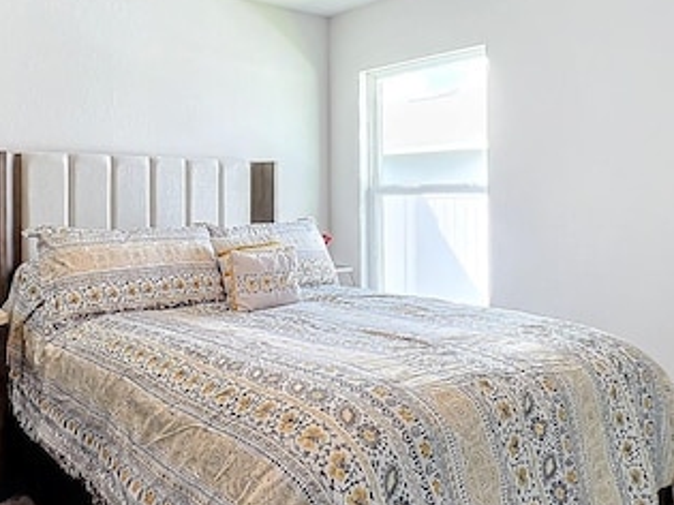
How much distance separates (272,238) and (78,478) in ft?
4.94

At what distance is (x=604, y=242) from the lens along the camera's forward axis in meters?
3.36

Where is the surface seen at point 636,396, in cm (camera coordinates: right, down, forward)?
(88, 42, 221)

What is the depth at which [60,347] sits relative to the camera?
2.28 meters

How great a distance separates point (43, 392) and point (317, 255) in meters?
1.51

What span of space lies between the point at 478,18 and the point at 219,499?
3074 millimetres

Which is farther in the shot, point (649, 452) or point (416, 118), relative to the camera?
point (416, 118)

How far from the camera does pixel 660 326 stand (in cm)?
323

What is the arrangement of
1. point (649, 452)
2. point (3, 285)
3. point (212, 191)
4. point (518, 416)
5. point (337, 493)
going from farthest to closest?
point (212, 191), point (3, 285), point (649, 452), point (518, 416), point (337, 493)

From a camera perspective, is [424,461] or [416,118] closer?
[424,461]

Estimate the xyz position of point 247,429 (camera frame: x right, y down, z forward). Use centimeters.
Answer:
(-22, 40, 154)

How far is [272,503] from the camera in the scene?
54.4 inches

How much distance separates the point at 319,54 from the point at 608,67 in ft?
6.38

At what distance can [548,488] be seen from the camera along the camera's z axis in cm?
184

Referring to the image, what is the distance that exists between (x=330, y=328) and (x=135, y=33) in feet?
7.16

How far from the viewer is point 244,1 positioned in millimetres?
3990

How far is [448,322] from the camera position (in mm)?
2452

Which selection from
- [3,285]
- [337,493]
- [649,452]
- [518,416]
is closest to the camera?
[337,493]

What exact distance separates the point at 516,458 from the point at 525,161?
2.16 meters

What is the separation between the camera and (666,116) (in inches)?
122

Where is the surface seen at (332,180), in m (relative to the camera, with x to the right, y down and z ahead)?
(-0.05, -0.52, 4.63)

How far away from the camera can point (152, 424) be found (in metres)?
1.75

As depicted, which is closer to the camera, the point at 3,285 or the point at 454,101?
the point at 3,285
